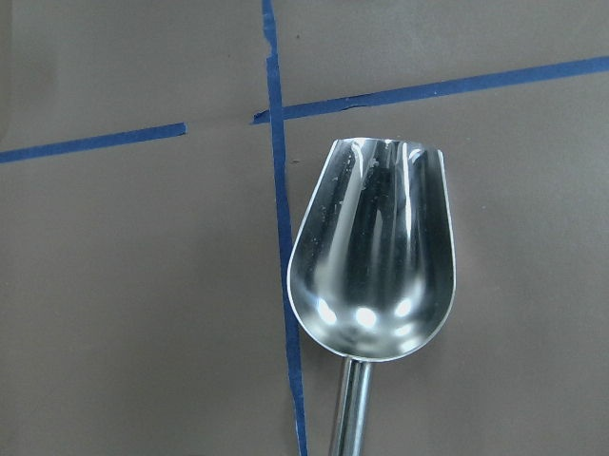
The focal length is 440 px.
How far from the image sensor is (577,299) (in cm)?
27.7

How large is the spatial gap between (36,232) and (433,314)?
0.311 metres

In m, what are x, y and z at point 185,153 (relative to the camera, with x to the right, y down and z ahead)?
(-0.092, -0.056, 0.337)

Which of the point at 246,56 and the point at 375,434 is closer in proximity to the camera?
the point at 375,434

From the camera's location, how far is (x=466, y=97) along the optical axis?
0.302 metres

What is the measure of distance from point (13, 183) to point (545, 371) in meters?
0.421

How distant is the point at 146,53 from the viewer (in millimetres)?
353

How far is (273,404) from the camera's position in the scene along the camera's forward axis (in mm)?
305

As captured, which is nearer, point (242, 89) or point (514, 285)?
point (514, 285)

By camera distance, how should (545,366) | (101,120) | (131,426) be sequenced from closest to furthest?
(545,366) → (131,426) → (101,120)

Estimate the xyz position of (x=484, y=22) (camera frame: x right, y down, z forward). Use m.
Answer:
(0.124, -0.142, 0.304)

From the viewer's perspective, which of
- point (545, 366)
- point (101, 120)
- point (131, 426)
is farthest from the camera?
point (101, 120)

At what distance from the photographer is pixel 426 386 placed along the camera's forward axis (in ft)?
0.944

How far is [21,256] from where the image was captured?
35.4 cm

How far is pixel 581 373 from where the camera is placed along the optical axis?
27.2 centimetres

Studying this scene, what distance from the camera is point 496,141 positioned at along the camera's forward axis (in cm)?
29.5

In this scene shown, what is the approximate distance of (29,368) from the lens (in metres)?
0.343

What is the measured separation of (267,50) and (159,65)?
0.293 ft

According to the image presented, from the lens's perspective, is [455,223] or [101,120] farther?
[101,120]

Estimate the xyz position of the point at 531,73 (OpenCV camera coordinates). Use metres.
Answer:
(0.152, -0.103, 0.295)

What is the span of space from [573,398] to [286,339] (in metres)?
0.185

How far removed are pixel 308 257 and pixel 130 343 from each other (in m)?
0.158

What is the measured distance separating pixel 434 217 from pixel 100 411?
0.919 feet
